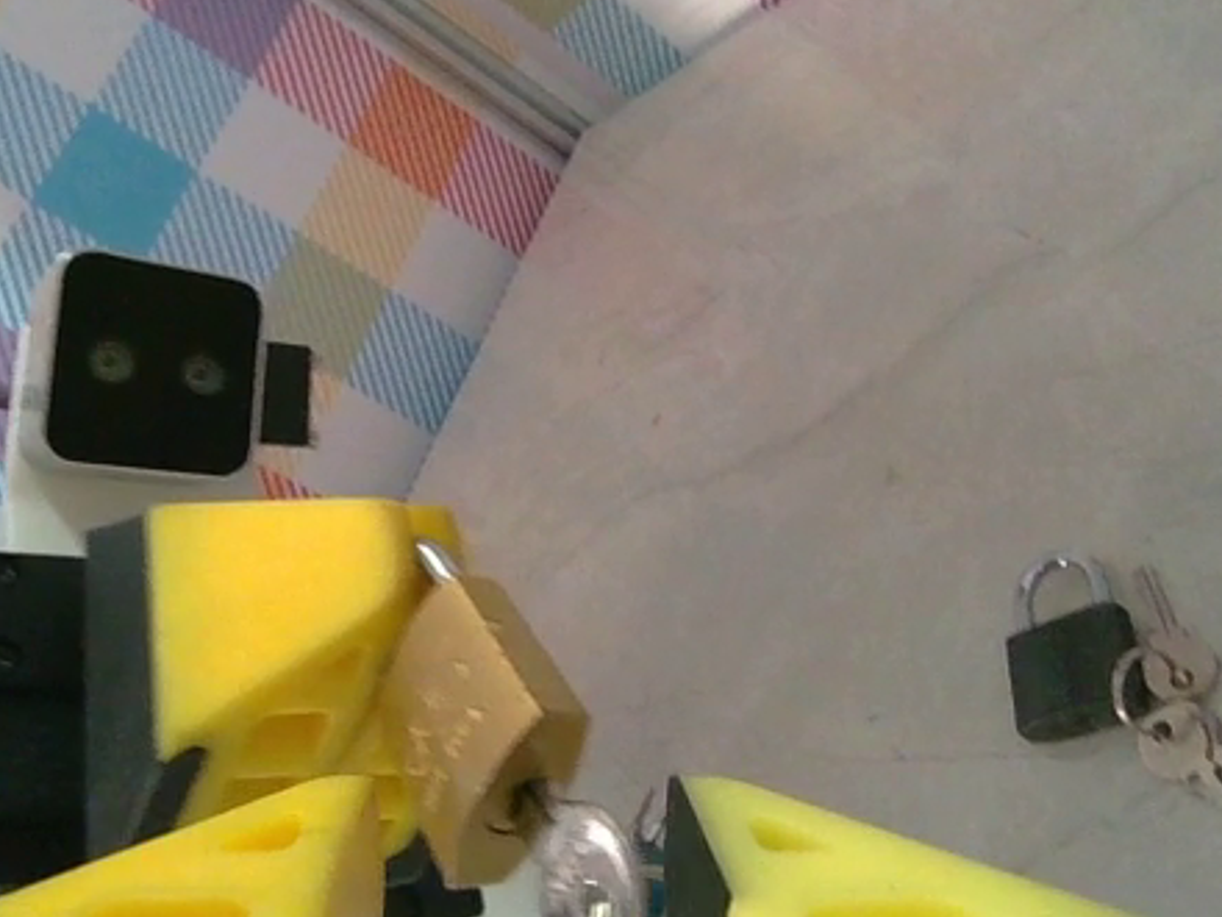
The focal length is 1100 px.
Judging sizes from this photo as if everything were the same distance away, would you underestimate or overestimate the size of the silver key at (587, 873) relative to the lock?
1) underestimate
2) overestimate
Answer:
2)
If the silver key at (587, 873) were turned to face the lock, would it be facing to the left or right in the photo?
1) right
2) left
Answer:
1)
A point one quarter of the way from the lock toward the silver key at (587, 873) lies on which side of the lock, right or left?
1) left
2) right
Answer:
1)
